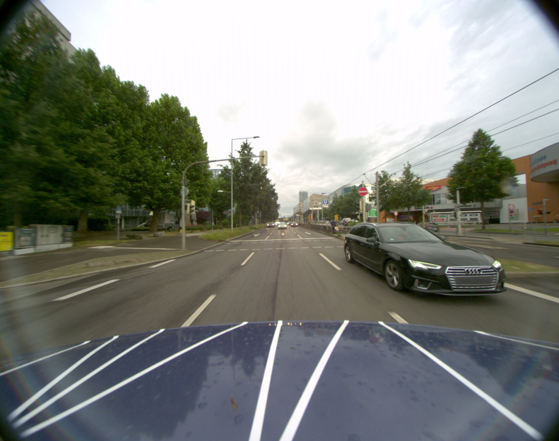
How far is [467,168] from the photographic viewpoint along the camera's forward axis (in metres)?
26.6

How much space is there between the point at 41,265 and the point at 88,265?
1.77 metres

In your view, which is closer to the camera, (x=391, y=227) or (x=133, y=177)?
(x=133, y=177)

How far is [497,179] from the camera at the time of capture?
25.2 m

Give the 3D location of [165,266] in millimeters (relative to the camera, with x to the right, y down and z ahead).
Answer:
(-4773, 1822, 8177)

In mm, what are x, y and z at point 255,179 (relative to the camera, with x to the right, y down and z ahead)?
(-3934, -6676, 30210)

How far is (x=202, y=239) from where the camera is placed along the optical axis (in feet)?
58.6

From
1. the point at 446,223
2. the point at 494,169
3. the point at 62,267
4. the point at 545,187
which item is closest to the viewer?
the point at 62,267

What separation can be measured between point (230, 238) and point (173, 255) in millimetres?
8477

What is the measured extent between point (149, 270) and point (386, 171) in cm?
5530

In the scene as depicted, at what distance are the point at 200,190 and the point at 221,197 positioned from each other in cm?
1965

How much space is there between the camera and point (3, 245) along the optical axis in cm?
890

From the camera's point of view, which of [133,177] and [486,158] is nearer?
[133,177]

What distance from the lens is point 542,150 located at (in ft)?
126

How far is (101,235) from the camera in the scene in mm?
20056

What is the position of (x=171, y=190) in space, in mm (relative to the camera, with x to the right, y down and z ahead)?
(-12644, -3754, 22791)

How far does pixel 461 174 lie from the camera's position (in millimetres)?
27791

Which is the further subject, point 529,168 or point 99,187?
point 529,168

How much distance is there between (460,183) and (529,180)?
4494 cm

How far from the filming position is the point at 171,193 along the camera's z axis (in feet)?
71.9

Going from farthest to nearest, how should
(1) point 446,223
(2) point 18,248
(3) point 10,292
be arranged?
1. (1) point 446,223
2. (2) point 18,248
3. (3) point 10,292

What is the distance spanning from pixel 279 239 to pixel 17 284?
14.4m

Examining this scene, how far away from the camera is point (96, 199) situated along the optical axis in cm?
1168
